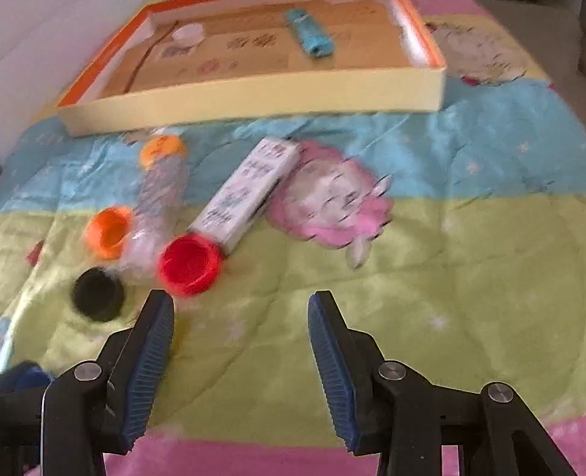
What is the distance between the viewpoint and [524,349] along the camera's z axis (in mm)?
140

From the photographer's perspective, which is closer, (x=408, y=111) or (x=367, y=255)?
(x=367, y=255)

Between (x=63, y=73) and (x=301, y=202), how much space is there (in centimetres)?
36.1

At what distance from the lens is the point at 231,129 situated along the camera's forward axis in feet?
0.801

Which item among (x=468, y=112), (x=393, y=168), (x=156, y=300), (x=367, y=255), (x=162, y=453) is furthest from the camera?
(x=468, y=112)

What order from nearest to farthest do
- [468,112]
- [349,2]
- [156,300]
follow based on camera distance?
[156,300] < [468,112] < [349,2]

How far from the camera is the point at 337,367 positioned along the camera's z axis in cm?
8.4

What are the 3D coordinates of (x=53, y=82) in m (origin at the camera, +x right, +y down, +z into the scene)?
(-0.274, -0.177, 0.337)

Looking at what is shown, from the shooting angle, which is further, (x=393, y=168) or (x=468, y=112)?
(x=468, y=112)

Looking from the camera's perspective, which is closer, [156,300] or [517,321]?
[156,300]

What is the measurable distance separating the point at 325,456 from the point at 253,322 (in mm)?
68

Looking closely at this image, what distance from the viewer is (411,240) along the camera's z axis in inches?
7.10

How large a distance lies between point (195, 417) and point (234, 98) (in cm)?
19.5

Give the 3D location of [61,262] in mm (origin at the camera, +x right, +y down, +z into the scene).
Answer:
(-140, 18, 195)

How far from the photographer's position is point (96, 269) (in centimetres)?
17.9

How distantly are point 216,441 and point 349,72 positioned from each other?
8.37 inches

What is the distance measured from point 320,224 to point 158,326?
112mm

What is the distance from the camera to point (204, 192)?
0.214m

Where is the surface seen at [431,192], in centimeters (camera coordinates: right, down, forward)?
(7.7, -2.4, 19.5)

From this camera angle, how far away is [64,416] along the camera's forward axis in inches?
2.23

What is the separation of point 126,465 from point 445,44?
38.0cm

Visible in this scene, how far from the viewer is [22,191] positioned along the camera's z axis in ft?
0.789

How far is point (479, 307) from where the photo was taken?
0.155m
